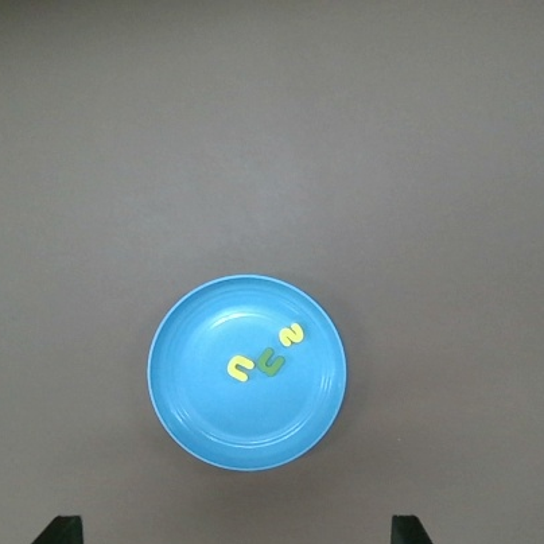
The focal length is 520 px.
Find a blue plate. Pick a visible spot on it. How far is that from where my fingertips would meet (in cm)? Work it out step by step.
Where the fingertips would meet: at (239, 526), depth ≈ 16.4 cm
Blue plate: at (245, 357), depth ≈ 53.5 cm
Forward = object depth − fingertip depth = 53.5 − 16.4 = 37.1 cm
Right of the fingertips ≈ -1.7 cm
Down from the fingertips ≈ -3.3 cm
Distance = √(forward² + right² + down²) = √(37.1² + (-1.7)² + (-3.3)²) = 37.3 cm
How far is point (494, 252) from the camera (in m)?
0.539
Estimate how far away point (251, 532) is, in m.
0.558
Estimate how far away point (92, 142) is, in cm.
51.9
